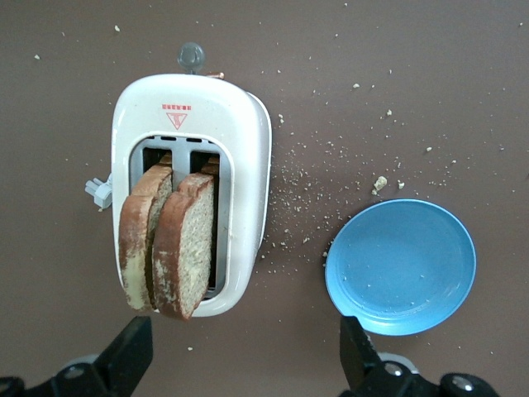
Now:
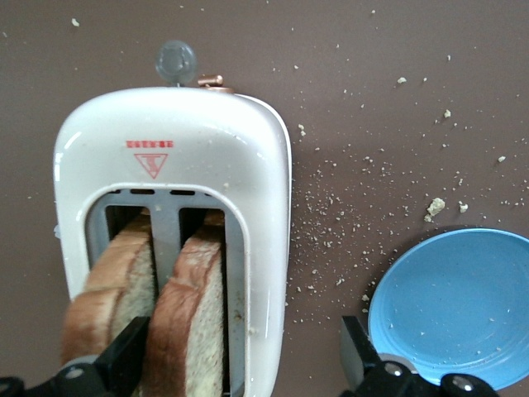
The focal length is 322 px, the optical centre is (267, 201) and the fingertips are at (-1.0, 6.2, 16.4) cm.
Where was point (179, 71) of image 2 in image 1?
[193, 63]
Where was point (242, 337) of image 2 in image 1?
[226, 242]
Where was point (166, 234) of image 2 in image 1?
[181, 168]
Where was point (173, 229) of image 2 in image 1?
[185, 165]
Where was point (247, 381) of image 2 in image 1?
[227, 272]
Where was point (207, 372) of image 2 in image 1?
[194, 265]
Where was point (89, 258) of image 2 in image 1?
[129, 184]
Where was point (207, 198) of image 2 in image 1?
[210, 144]
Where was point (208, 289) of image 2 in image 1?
[199, 201]
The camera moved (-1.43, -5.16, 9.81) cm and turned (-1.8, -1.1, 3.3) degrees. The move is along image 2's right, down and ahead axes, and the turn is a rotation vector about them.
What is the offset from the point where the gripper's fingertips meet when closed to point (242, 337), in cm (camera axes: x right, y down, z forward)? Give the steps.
Match in image 1: (226, 242)
Lens distortion: small
With the camera's turn undone = (226, 242) rotated by (1.8, 1.1, -3.3) degrees = (235, 234)
Disparity in y = 234 - 337 = -103 px
Pixels from centre = 234 - 201 = 33 px
Depth = (focal length · move down - pixels from centre · move ahead) / disparity = (322 · (-5.16) - 33 · 9.81) / (-103) = (-1661.52 - 323.73) / (-103) = -1985.25 / (-103) = 19.3 cm
Right of the camera = (x - centre x) · depth / focal length = (242 - 267) · 19.3 / 322 = -1.5 cm
Down from the camera = (y - centre y) · depth / focal length = (337 - 201) · 19.3 / 322 = 8.2 cm
Offset = (right, down, depth) - fingertips = (-1.5, 8.2, 19.3) - (-1.0, 6.2, 16.4) = (-0.5, 2.0, 2.9) cm
Between the fingers? no
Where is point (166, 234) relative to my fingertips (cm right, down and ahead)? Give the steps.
Match in image 1: (181, 168)
Lens distortion: small
With the camera's turn undone = (181, 168) rotated by (1.8, 1.1, -3.3) degrees = (185, 163)
Disparity in y = 163 - 234 = -71 px
Pixels from centre = 163 - 201 = -38 px
Depth = (focal length · move down - pixels from centre · move ahead) / disparity = (322 · (-5.16) - (-38) · 9.81) / (-71) = (-1661.52 - (-372.78)) / (-71) = -1288.74 / (-71) = 18.2 cm
Right of the camera = (x - centre x) · depth / focal length = (166 - 267) · 18.2 / 322 = -5.7 cm
Down from the camera = (y - centre y) · depth / focal length = (234 - 201) · 18.2 / 322 = 1.9 cm
Offset = (right, down, depth) - fingertips = (-5.7, 1.9, 18.2) - (-1.0, 6.2, 16.4) = (-4.7, -4.3, 1.8) cm
Between the fingers? no
